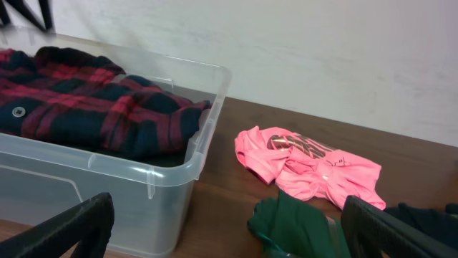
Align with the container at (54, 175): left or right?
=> Left!
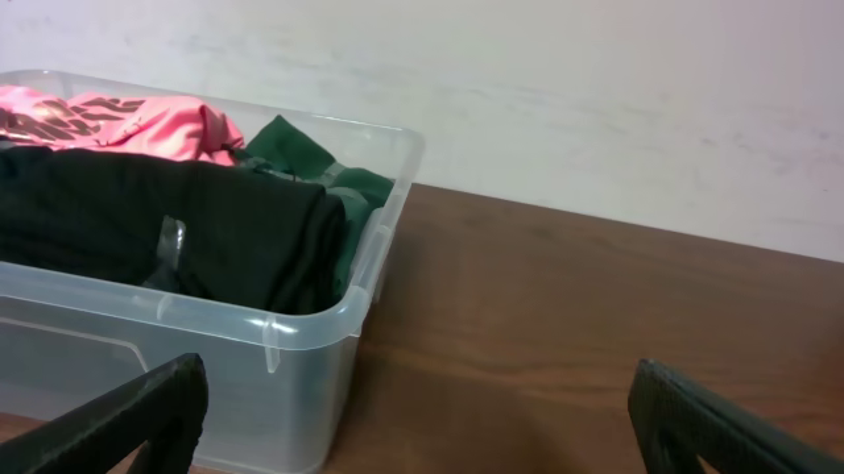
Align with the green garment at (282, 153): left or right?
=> Left!
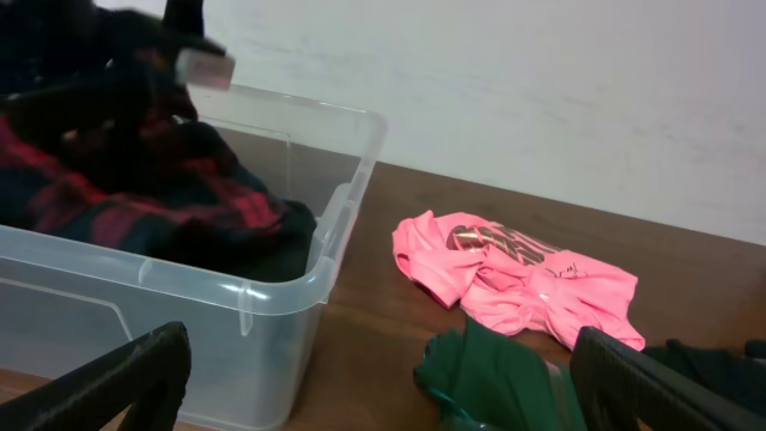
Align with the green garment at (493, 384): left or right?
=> Right!
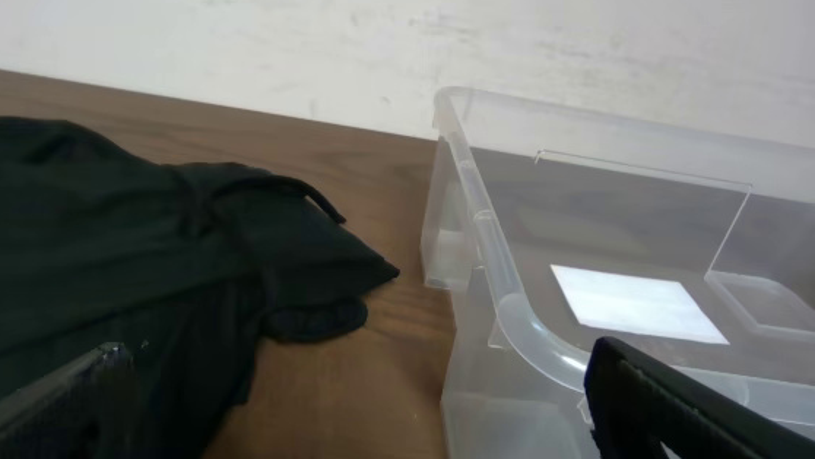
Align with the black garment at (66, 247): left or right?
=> Left!
